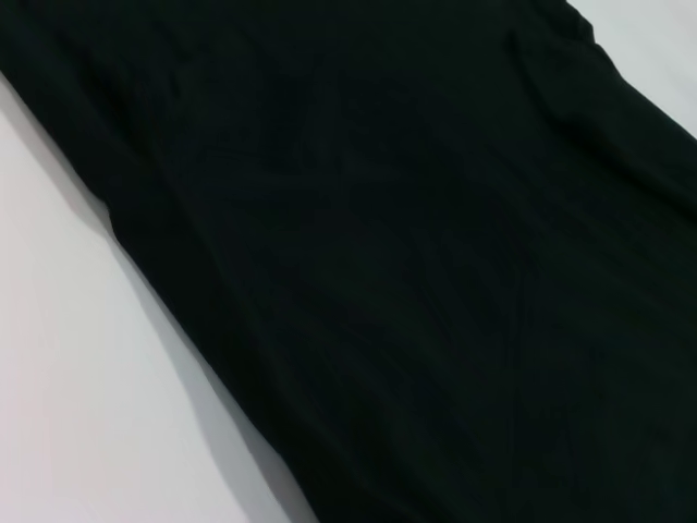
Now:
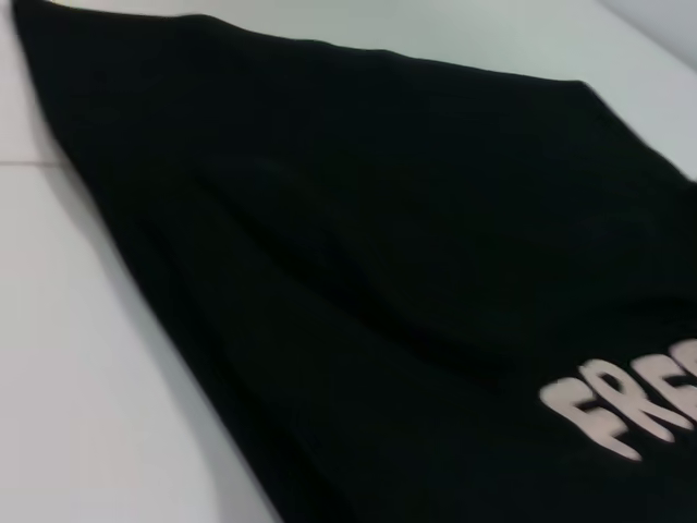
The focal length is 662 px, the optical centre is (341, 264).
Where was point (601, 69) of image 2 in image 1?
out of view
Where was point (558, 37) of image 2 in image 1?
out of view
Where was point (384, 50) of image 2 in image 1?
out of view
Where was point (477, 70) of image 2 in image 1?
out of view
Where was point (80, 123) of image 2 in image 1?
out of view
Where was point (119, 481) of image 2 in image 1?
out of view
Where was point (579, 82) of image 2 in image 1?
out of view
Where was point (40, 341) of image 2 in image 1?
out of view
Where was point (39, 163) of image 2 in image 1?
out of view
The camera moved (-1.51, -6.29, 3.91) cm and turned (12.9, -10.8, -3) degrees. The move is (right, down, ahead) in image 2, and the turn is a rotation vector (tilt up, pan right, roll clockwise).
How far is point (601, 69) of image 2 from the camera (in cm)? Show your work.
In image 1: out of view, so can't triangulate
Depth ≈ 71.7 cm
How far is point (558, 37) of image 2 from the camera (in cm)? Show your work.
In image 1: out of view, so can't triangulate
Depth ≈ 75.0 cm
